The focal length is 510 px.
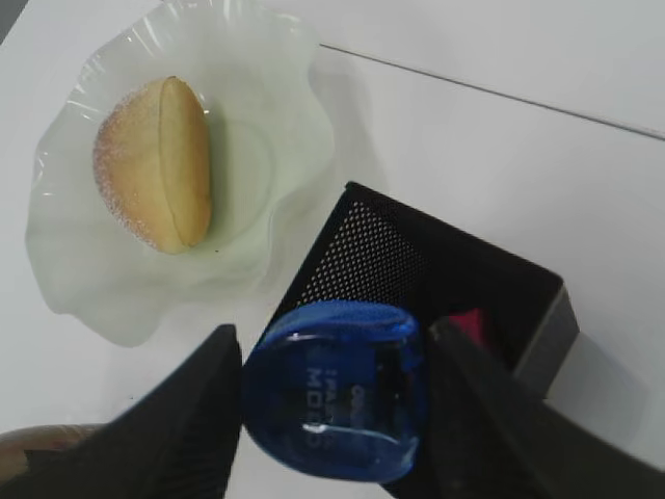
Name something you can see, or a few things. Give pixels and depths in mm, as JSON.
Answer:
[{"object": "blue pencil sharpener", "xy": [335, 389], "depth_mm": 107}]

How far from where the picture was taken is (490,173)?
26.2cm

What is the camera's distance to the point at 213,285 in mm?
317

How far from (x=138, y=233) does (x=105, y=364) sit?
0.338 feet

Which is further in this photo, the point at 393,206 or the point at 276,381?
the point at 393,206

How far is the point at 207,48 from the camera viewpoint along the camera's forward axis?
349 millimetres

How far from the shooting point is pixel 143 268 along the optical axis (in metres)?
0.339

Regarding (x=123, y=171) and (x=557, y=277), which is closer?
(x=557, y=277)

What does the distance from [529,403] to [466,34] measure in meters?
0.259

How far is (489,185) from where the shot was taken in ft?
0.854

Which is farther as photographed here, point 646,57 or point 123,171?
point 123,171

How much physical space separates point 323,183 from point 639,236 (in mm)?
165

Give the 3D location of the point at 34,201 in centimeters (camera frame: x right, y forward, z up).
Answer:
(-20.1, 34.6, 1.9)

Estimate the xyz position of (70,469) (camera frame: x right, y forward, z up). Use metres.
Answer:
(-0.034, 0.065, -0.031)

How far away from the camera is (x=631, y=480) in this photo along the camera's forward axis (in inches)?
2.41

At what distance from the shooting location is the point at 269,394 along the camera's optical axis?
11.0cm

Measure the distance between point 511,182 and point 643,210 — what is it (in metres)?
0.058

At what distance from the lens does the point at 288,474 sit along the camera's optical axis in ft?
0.854
